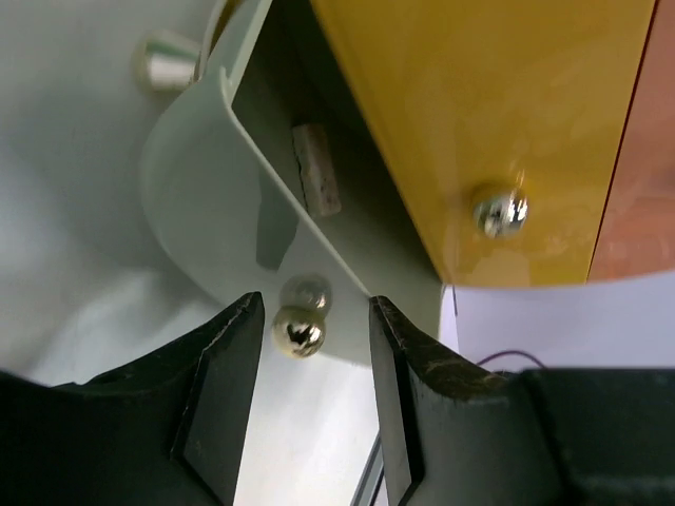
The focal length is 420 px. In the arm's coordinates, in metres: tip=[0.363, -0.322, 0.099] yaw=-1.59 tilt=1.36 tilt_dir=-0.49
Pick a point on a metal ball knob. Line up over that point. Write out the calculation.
Metal ball knob: at (299, 329)
Spot straight below the gripper: (156, 307)
Error right in the picture ~ 0.007 m
Error up in the picture ~ -0.009 m
Picture right, in the arm's axes = (cos(yaw), sin(yaw)) = (cos(-1.59), sin(-1.59)) = (-0.019, -1.000)
Picture up, in the arm's axes = (-sin(yaw), cos(yaw)) = (1.000, -0.019)
Move = error right * picture right + error up * picture up = 0.007 * (-0.019, -1.000) + (-0.009) * (1.000, -0.019) = (-0.009, -0.007) m
New position = tip + move = (0.363, -0.322) + (-0.009, -0.007) = (0.354, -0.329) m
Length of the move = sqrt((-0.009)**2 + (-0.007)**2) = 0.011 m
Lined up before the move (within 0.02 m)? 0.011 < 0.02, so yes
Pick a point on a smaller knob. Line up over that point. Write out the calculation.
Smaller knob: at (500, 215)
Spot straight below the gripper: (156, 307)
Error right in the picture ~ 0.045 m
Error up in the picture ~ 0.037 m
Picture right, in the arm's axes = (cos(yaw), sin(yaw)) = (cos(-1.59), sin(-1.59)) = (-0.019, -1.000)
Picture up, in the arm's axes = (-sin(yaw), cos(yaw)) = (1.000, -0.019)
Move = error right * picture right + error up * picture up = 0.045 * (-0.019, -1.000) + 0.037 * (1.000, -0.019) = (0.036, -0.046) m
New position = tip + move = (0.363, -0.322) + (0.036, -0.046) = (0.399, -0.368) m
Length of the move = sqrt(0.036**2 + (-0.046)**2) = 0.058 m
Lined up before the move (within 0.02 m)? 0.058 >= 0.02, so no
